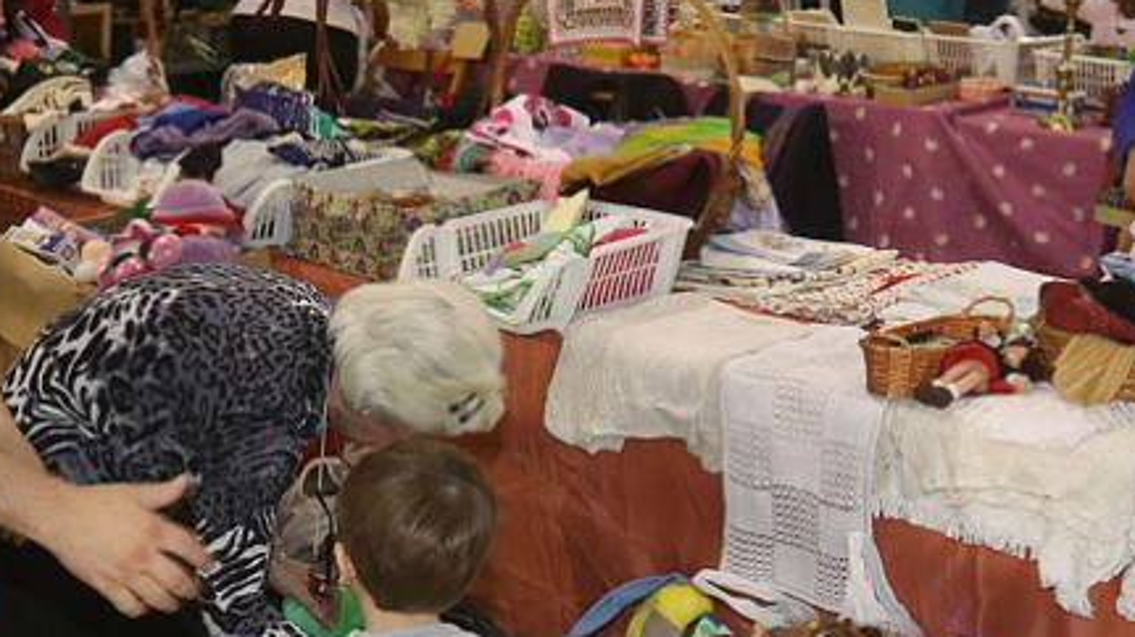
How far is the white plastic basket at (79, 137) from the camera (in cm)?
483.0
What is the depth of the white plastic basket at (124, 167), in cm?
455.9
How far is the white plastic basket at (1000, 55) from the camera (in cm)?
529.7
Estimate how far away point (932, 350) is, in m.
2.945
